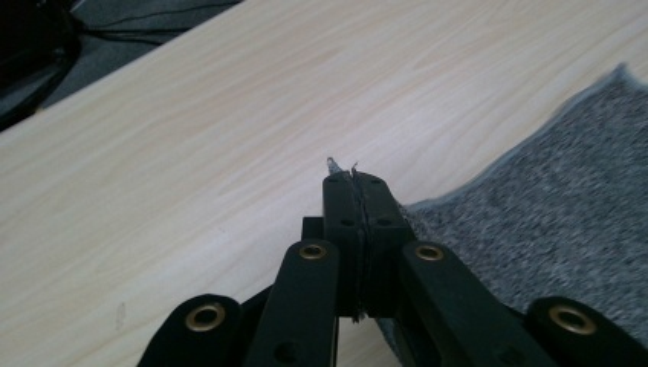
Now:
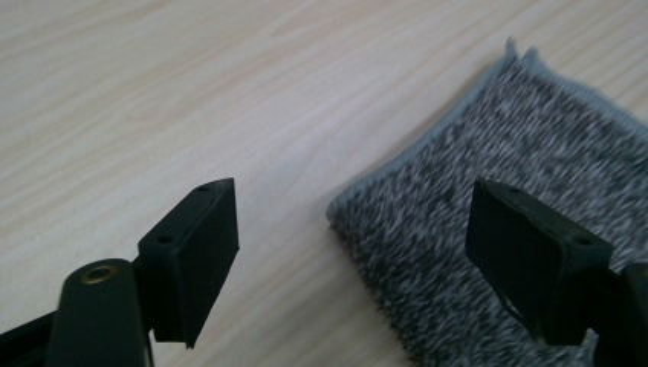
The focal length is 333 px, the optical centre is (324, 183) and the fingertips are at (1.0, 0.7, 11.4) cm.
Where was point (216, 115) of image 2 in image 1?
[383, 122]
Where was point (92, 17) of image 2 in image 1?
[292, 63]
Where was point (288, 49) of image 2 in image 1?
[426, 77]
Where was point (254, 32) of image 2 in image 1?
[401, 67]
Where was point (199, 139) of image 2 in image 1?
[374, 138]
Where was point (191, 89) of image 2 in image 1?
[364, 106]
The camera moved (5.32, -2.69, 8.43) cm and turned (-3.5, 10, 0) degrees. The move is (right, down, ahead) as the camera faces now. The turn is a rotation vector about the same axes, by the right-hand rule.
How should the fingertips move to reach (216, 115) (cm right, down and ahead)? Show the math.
Same point in image 1: (383, 122)
Lens distortion: small
Without the rotation = (383, 122) rotated by (3.5, -10, 0) degrees = (325, 102)
Disparity in x = 325 - 216 = 109 px
Pixels from centre = 325 - 324 = 1 px
Depth = (focal length × move right - pixels from centre × move ahead) / disparity = (333 × 5.32 - 1 × 8.43) / 109 = (1771.56 - 8.43) / 109 = 1763.13 / 109 = 16.2 cm
Right of the camera = (x - centre x) × depth / focal length = (216 - 324) × 16.2 / 333 = -5.3 cm
Down from the camera = (y - centre y) × depth / focal length = (115 - 183) × 16.2 / 333 = -3.3 cm
From the fingertips = (right, down, depth) - fingertips = (-5.3, -3.3, 16.2) - (1.0, 0.7, 11.4) = (-6.3, -4.0, 4.8) cm
Would closing now pinch that exact spot? no
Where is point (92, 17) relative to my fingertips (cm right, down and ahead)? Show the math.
Same point in image 1: (292, 63)
Lens distortion: small
Without the rotation = (292, 63) rotated by (3.5, -10, 0) degrees = (230, 35)
Disparity in x = 230 - 92 = 138 px
Pixels from centre = 230 - 324 = -94 px
Depth = (focal length × move right - pixels from centre × move ahead) / disparity = (333 × 5.32 - (-94) × 8.43) / 138 = (1771.56 - (-792.42)) / 138 = 2563.98 / 138 = 18.6 cm
Right of the camera ≈ -13.1 cm
Down from the camera ≈ -9.4 cm
From the fingertips = (right, down, depth) - fingertips = (-13.1, -9.4, 18.6) - (1.0, 0.7, 11.4) = (-14.1, -10.1, 7.2) cm
Would closing now pinch that exact spot? no
